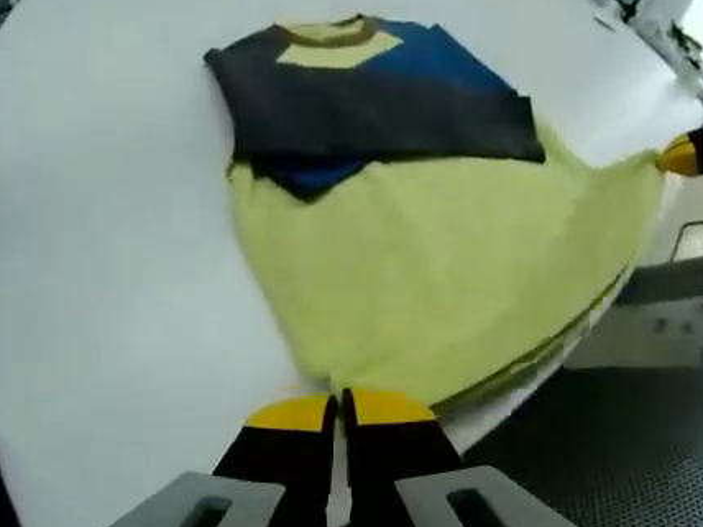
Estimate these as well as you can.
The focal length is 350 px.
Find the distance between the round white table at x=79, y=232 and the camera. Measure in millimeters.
196 mm
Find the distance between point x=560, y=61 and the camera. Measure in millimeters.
456 mm
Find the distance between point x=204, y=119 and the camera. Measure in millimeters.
256 mm
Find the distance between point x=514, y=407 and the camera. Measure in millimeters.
203 mm
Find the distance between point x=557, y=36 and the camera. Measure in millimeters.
526 mm
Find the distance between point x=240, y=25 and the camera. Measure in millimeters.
329 mm
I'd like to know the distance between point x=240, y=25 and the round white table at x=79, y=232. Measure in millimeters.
302 mm
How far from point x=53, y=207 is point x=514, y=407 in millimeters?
370 mm
